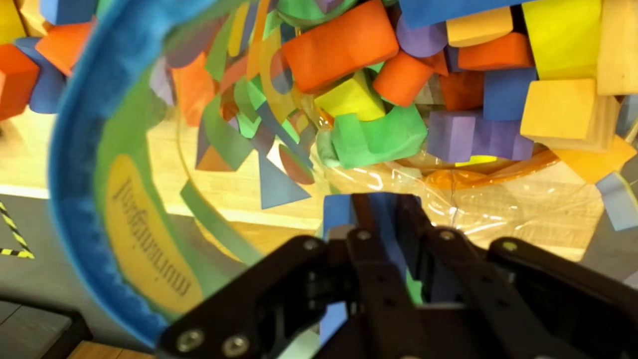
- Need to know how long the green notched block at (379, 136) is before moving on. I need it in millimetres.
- 84 mm
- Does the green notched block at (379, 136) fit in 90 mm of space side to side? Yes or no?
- yes
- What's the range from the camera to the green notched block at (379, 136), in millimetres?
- 313 mm
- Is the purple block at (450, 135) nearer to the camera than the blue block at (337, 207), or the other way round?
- the blue block
